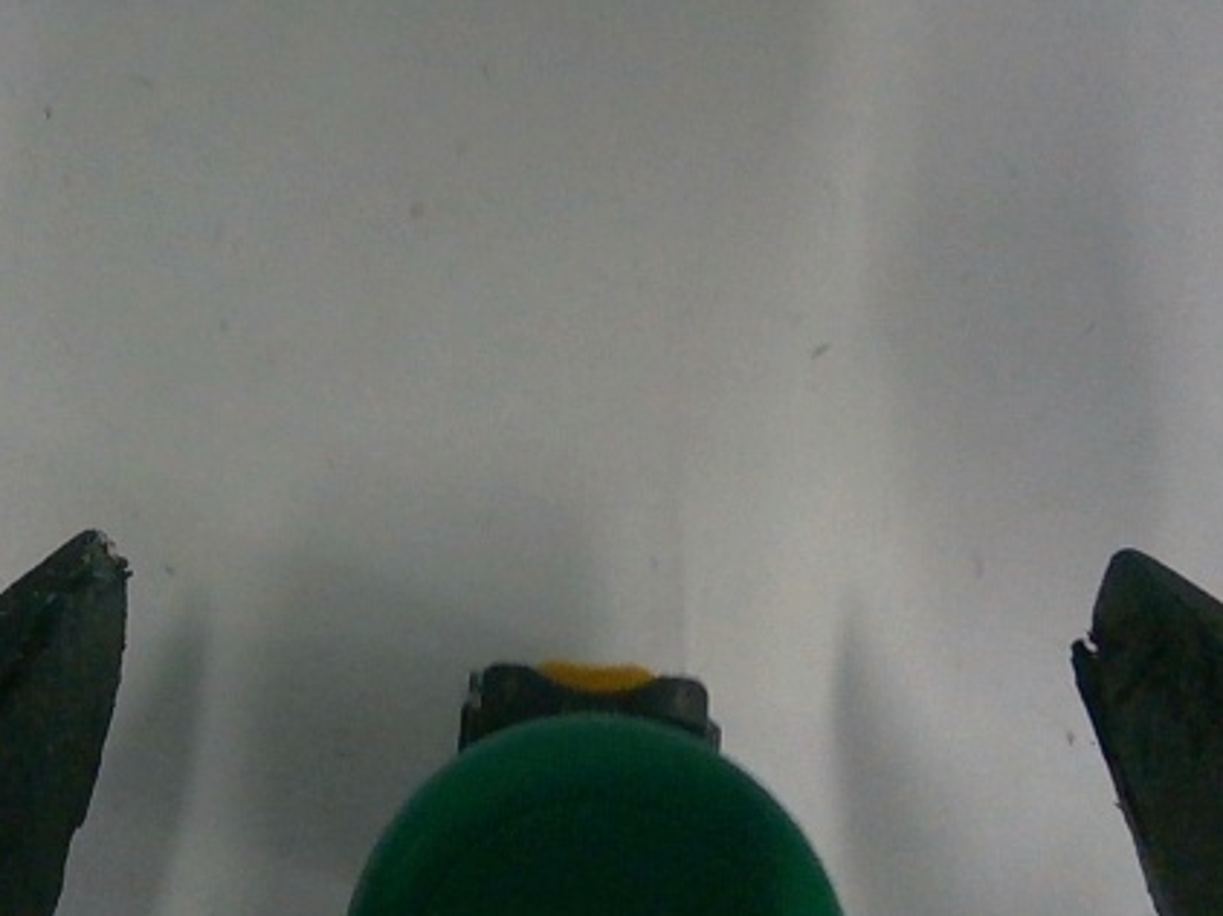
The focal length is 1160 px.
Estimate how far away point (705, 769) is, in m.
0.09
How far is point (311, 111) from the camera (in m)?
0.19
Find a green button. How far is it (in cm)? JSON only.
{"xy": [586, 847], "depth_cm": 8.4}
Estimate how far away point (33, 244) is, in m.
0.18
